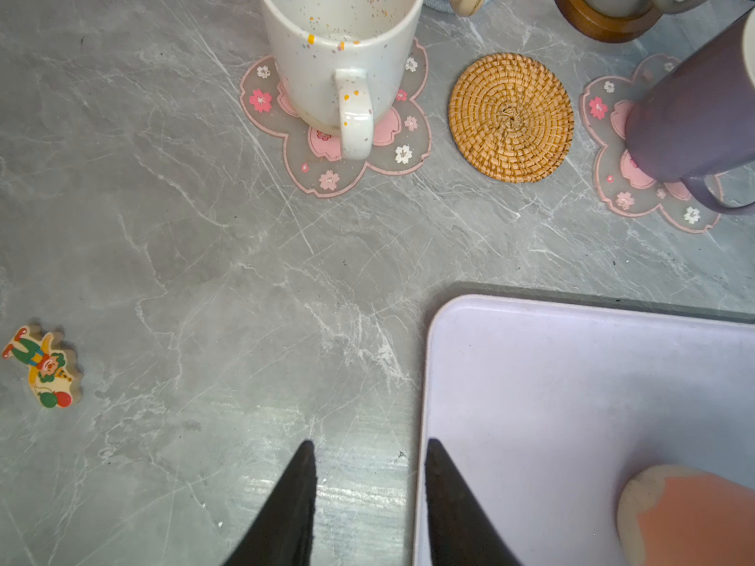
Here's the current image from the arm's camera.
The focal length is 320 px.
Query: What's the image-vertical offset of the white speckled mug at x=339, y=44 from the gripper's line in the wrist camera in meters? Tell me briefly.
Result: Estimate: 0.114 m up.
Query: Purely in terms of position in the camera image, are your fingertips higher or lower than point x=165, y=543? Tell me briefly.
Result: In the camera image, the fingertips appear higher than point x=165, y=543.
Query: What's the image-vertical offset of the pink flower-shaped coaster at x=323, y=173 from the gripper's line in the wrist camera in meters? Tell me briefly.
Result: Estimate: 0.045 m up.
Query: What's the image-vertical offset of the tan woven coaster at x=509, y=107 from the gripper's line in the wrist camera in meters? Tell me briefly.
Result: Estimate: 0.088 m up.
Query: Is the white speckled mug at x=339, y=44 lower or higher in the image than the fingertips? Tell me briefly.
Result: In the image, the white speckled mug at x=339, y=44 appears higher than the fingertips.
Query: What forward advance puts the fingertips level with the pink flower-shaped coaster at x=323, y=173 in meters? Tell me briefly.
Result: Something like 0.191 m.
